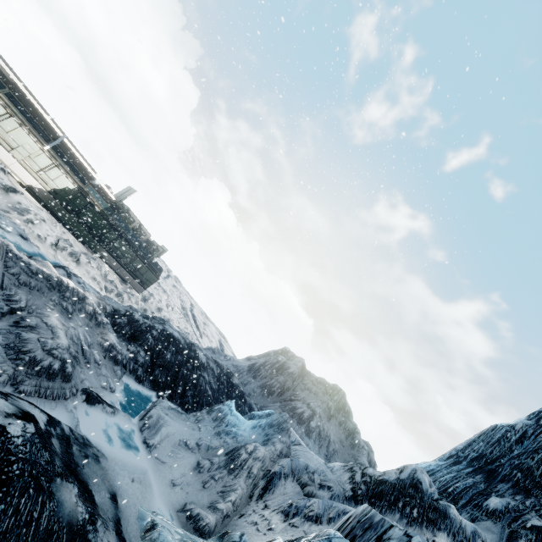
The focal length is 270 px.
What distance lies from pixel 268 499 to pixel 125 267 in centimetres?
2346

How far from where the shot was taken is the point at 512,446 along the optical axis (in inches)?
642

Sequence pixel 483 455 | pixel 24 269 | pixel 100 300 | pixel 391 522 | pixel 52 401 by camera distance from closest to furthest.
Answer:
pixel 391 522
pixel 52 401
pixel 24 269
pixel 100 300
pixel 483 455

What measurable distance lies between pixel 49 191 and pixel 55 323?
17.0 meters

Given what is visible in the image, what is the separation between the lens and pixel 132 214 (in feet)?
88.5

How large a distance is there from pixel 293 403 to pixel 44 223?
90.5ft

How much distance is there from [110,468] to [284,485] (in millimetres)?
6587

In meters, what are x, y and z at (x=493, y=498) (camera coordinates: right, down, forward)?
(11.00, 11.26, 13.41)

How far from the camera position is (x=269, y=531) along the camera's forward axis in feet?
29.0

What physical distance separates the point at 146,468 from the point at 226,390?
15.6 metres

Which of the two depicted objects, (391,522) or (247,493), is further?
(247,493)

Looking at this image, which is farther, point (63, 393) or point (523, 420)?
point (523, 420)

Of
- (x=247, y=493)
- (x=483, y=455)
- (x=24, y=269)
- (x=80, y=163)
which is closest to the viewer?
(x=24, y=269)

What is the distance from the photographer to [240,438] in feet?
42.2

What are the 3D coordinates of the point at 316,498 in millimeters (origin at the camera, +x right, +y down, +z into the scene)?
(1770, 8882, 10586)

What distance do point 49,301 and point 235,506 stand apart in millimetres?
10092

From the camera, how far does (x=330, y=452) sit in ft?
96.0

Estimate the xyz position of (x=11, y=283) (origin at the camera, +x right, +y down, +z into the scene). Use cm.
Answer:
(-852, 40, 890)

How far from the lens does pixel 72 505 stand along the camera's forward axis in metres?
5.23

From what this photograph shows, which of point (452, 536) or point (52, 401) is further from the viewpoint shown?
point (452, 536)

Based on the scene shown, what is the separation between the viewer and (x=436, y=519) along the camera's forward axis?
11594 millimetres

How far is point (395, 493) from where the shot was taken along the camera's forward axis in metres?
11.6

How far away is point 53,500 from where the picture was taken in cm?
482
